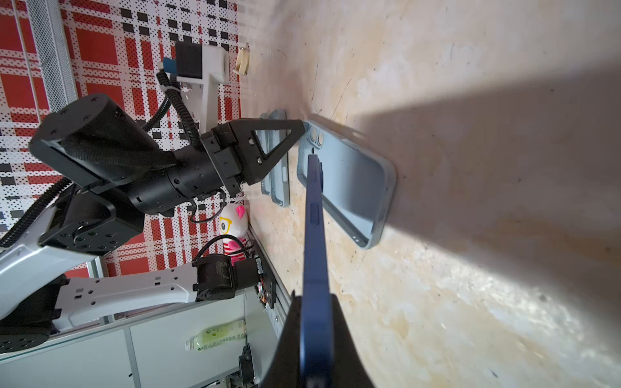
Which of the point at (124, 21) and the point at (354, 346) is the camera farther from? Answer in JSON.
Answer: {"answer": "point at (124, 21)"}
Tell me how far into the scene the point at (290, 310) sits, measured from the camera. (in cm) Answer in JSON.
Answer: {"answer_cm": 8.2}
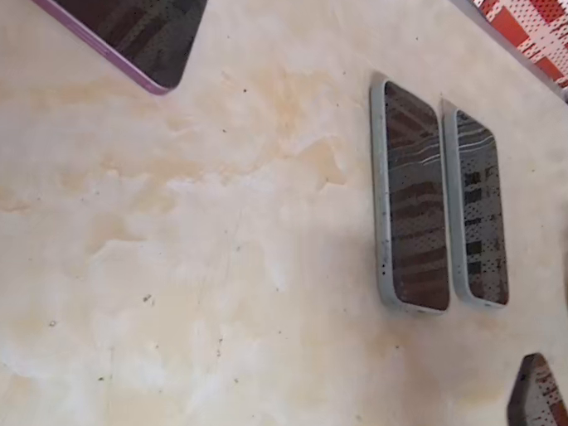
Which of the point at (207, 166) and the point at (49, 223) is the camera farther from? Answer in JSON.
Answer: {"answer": "point at (207, 166)"}
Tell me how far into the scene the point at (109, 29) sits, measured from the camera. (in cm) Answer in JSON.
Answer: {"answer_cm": 24.4}
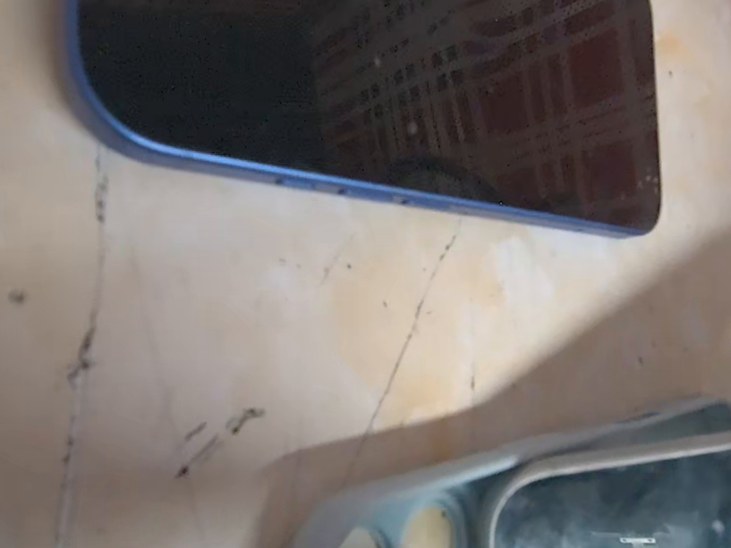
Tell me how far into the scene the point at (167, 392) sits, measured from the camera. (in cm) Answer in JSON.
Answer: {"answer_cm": 9.3}
